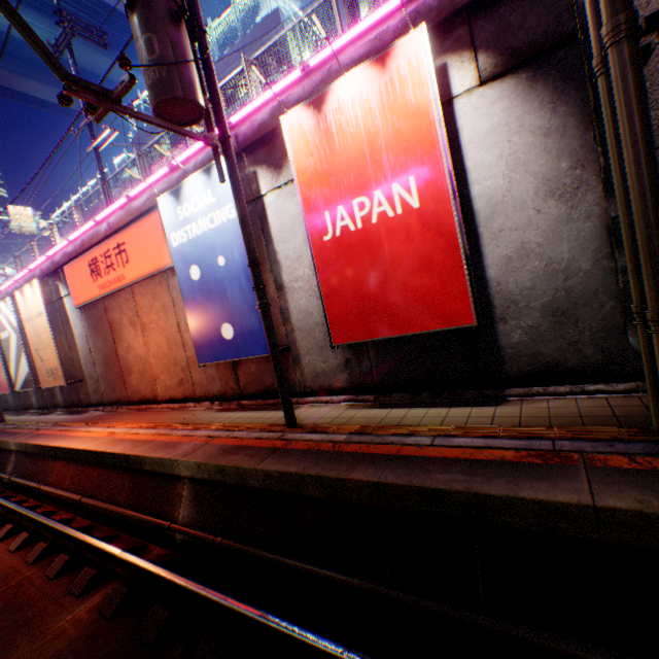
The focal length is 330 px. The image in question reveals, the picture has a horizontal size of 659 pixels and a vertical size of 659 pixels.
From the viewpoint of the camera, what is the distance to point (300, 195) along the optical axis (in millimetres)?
6168

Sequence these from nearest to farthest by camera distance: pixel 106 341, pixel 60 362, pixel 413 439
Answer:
1. pixel 413 439
2. pixel 106 341
3. pixel 60 362

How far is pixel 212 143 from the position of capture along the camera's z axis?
5645 millimetres

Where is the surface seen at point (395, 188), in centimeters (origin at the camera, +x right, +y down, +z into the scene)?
(106, -223, 524)

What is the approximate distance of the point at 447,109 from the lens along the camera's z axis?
5254 millimetres

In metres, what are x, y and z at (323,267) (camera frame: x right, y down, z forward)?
(-0.11, -1.17, 6.17)

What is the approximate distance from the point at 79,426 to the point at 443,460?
12.1 metres

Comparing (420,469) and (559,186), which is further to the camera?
(559,186)

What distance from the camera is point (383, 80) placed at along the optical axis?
5.06m

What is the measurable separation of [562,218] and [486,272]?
1.21 meters

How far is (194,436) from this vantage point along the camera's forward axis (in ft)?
23.5

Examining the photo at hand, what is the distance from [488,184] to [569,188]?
1.07 m

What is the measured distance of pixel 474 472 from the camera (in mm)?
3588

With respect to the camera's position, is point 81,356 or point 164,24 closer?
point 164,24

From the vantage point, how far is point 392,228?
5371 millimetres

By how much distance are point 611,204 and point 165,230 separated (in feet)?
31.9

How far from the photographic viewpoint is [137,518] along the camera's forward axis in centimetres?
627

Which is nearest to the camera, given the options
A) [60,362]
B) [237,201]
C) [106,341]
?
[237,201]

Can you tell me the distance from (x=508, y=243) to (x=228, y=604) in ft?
20.0

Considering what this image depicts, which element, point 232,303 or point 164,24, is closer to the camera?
point 164,24

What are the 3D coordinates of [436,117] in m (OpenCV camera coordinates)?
(1.54, -3.06, 4.77)

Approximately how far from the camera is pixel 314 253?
245 inches

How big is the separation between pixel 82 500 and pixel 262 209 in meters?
7.85
